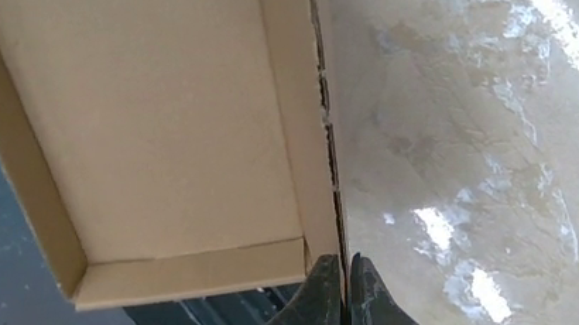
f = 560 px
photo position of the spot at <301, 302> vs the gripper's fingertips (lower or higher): Lower.
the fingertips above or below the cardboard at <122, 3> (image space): Below.
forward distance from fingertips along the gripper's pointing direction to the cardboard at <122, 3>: 13.8 cm.
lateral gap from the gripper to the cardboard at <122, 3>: Left 10.1 cm.
